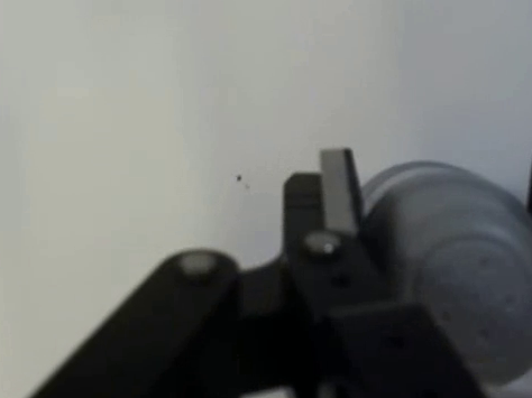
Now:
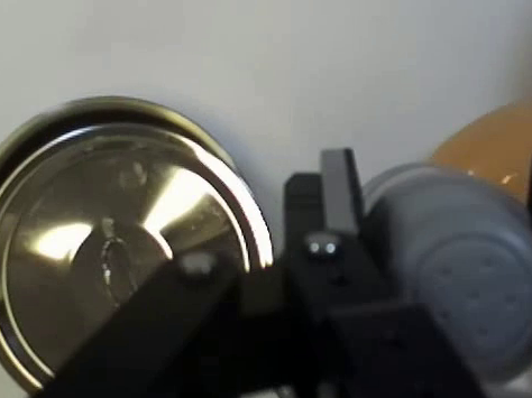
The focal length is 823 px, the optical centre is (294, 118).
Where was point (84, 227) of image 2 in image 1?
out of view
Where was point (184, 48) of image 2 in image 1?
hidden
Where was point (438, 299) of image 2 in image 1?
moved
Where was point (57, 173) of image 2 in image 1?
out of view
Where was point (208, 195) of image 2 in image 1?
out of view
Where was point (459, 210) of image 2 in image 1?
moved
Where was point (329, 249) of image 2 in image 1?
on the gripper
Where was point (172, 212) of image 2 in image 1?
out of view
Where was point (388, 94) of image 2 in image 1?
out of view
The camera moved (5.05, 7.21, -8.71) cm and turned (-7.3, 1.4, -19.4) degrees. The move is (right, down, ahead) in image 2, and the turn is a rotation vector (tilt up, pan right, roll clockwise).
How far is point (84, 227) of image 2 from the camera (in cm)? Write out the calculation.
In image 1: out of view, so can't triangulate
Depth ≈ 29.0 cm
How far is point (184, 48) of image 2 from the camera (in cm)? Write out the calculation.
In image 1: hidden, so can't triangulate
Depth ≈ 29.7 cm
